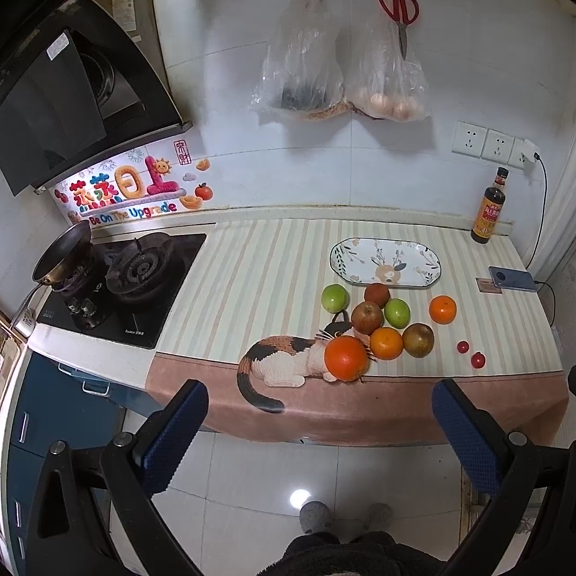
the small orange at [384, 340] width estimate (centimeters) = 6.3
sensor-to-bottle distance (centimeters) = 58.7
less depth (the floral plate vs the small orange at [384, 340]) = small orange
